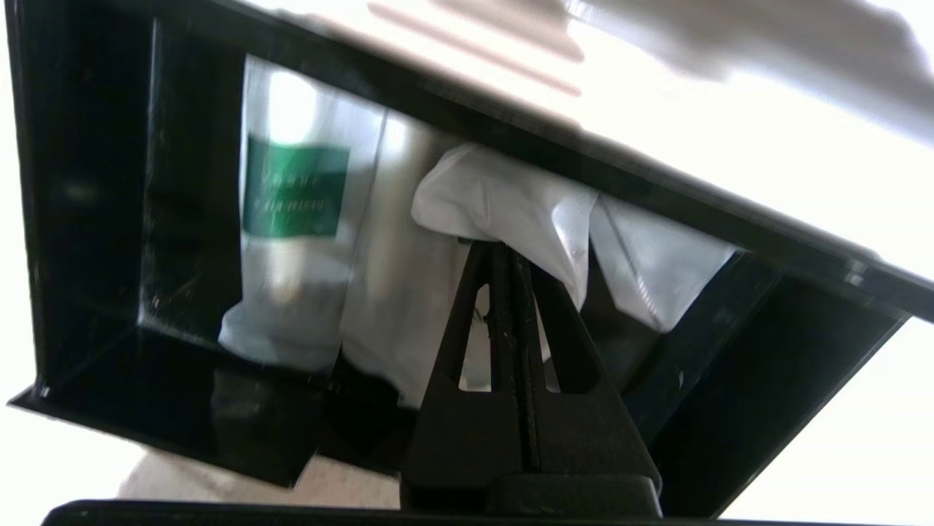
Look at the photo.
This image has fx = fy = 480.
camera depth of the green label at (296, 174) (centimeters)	13
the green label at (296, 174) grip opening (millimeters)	25
